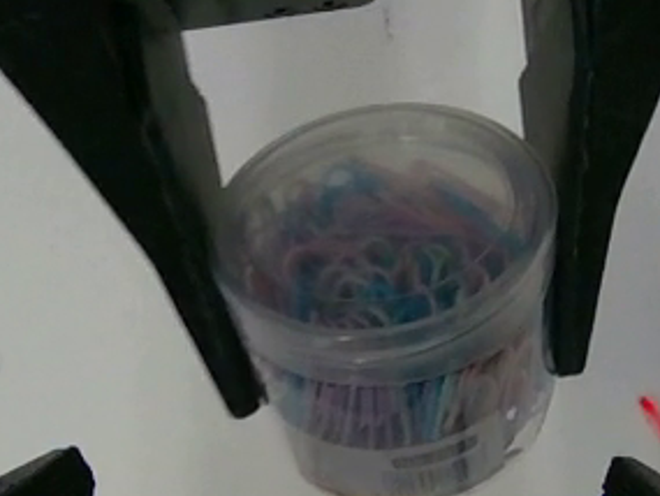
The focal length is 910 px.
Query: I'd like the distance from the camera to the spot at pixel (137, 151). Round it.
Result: around 5 in
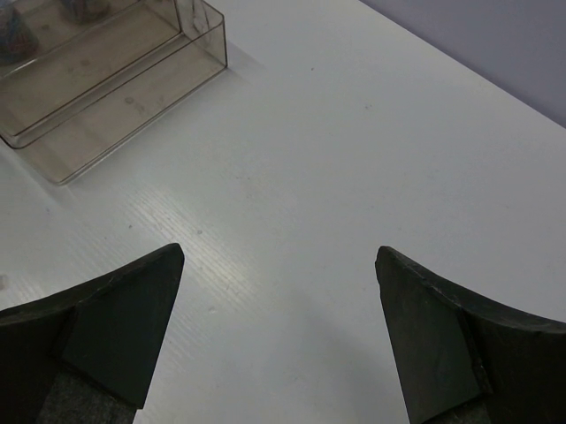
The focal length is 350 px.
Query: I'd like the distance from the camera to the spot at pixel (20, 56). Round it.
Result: around 15 in
